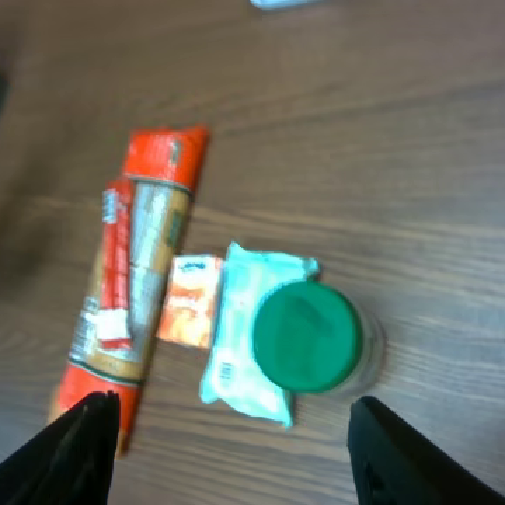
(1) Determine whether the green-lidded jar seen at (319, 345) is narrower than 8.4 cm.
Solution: yes
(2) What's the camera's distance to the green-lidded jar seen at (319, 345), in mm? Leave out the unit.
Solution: 260
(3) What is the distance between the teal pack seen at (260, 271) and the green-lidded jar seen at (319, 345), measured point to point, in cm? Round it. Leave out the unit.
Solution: 10
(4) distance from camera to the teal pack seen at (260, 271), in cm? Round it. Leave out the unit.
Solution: 35
